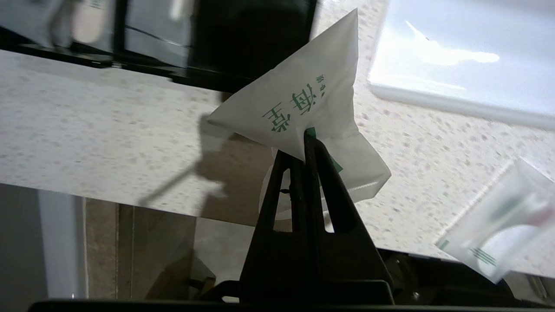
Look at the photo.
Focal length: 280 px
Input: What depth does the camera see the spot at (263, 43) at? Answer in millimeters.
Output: Roughly 192 millimeters.
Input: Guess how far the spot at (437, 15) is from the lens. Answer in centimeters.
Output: Roughly 19.3 centimeters.
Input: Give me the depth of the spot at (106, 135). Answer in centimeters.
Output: Roughly 22.1 centimeters.
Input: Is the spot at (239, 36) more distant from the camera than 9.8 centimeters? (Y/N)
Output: Y.
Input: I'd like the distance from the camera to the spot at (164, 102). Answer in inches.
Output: Roughly 8.3 inches.
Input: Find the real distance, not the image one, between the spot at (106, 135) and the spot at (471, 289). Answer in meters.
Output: Roughly 0.519 meters.
